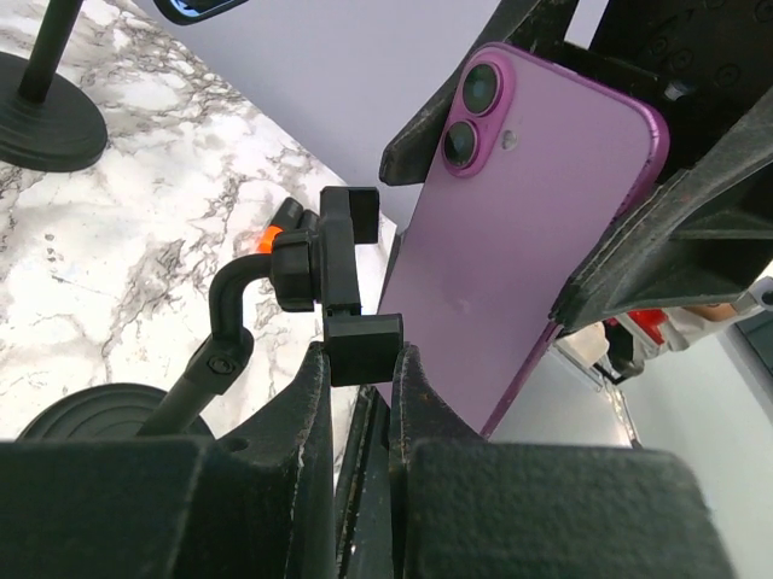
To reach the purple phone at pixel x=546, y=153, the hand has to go right.
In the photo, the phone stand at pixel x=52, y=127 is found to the left of the gripper.
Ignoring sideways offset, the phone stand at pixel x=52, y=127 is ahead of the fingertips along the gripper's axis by 25.2 centimeters.
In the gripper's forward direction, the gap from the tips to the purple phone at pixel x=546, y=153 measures 3.1 centimeters.
